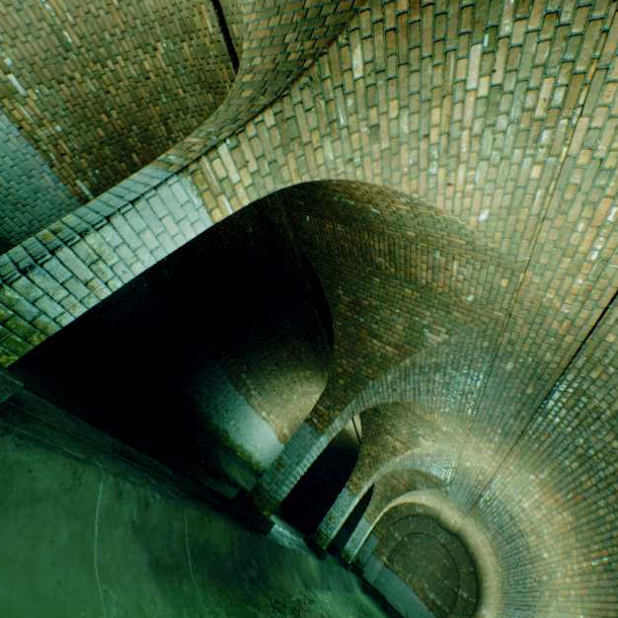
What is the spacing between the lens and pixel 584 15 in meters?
2.21

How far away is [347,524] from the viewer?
1751 centimetres

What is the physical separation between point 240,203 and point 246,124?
1.92 ft

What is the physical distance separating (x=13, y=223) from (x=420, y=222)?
6634 millimetres

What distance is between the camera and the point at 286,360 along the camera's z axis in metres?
11.7

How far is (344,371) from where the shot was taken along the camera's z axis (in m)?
6.35

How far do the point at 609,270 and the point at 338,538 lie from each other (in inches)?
755

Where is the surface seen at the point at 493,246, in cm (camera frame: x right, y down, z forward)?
(219, -75, 377)

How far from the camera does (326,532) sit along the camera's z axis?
29.5 feet

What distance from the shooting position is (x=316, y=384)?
42.3 feet

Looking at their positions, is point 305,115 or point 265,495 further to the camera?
point 265,495

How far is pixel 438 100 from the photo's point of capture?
2780mm

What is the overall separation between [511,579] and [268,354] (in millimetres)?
9990

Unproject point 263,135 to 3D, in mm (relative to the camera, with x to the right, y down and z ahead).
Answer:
(-368, -1390, 2541)

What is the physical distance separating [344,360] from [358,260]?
6.75 feet

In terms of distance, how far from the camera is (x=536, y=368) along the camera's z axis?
459cm

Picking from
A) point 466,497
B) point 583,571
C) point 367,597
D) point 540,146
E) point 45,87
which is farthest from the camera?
point 367,597

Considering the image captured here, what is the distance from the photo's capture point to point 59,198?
572 centimetres

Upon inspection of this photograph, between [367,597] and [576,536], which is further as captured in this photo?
[367,597]

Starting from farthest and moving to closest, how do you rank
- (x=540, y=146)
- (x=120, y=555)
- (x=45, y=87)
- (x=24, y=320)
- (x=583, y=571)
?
(x=583, y=571)
(x=45, y=87)
(x=540, y=146)
(x=120, y=555)
(x=24, y=320)

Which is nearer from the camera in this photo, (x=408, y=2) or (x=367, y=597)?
(x=408, y=2)

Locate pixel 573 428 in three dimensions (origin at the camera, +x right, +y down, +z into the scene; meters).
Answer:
(4.09, 1.86, 4.89)

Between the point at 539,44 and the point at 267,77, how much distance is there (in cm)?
211
